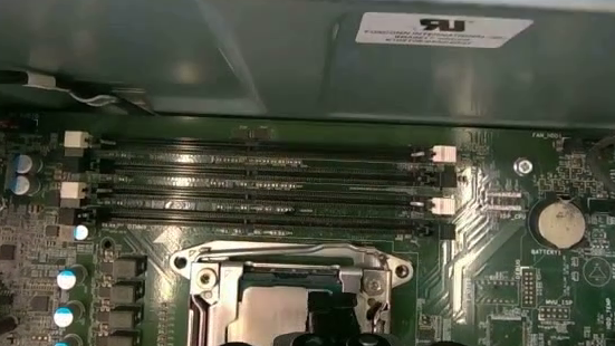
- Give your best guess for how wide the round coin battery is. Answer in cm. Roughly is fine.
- around 2 cm
